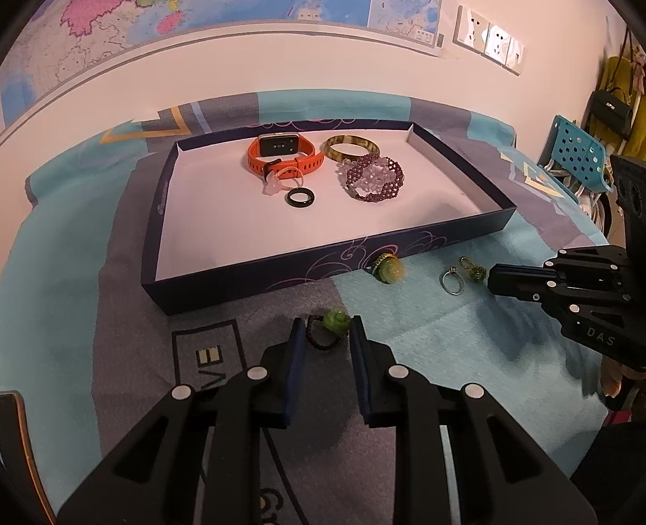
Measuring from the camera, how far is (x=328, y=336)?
131mm

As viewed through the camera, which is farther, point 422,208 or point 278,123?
point 278,123

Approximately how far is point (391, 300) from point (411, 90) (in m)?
0.395

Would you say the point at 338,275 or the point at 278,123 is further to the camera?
the point at 278,123

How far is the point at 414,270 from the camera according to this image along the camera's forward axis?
166 millimetres

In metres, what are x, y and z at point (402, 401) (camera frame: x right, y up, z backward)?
(0.025, -0.043, -0.067)

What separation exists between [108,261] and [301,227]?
15.9 centimetres

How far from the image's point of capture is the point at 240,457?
44 mm

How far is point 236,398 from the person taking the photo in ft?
0.215

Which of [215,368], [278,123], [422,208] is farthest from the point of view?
[278,123]

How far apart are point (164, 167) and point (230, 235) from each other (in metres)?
0.094

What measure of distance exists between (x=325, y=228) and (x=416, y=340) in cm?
9.9

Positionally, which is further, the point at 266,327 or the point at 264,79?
the point at 264,79

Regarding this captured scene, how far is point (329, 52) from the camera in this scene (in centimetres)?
27.2

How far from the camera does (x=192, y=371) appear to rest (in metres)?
0.110

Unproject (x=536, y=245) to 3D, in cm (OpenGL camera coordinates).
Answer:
(23.0, 1.8, -20.1)

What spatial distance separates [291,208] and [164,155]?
0.195 meters

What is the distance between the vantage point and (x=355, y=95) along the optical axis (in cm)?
32.4

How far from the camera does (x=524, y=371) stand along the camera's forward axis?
118 millimetres

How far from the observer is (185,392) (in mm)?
65

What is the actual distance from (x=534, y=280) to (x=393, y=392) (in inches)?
5.10

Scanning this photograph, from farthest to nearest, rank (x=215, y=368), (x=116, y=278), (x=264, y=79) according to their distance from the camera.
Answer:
(x=264, y=79) > (x=116, y=278) > (x=215, y=368)

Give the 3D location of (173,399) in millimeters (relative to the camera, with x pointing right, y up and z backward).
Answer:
(-47, -43, -61)
